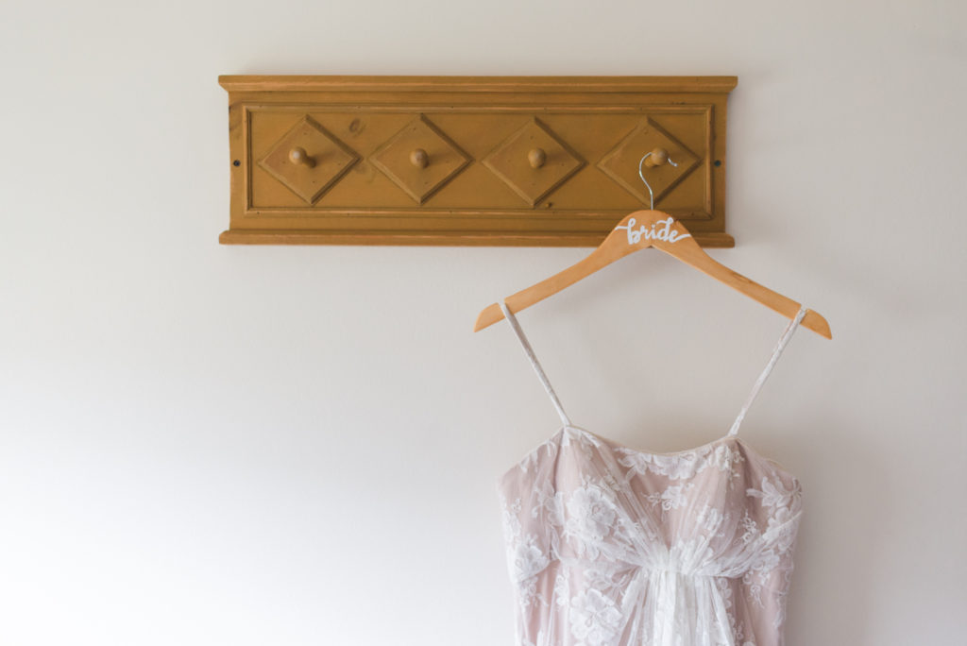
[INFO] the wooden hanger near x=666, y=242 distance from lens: 0.920 m
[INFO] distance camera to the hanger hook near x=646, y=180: 0.997 m
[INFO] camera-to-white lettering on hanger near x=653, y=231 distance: 0.920 m
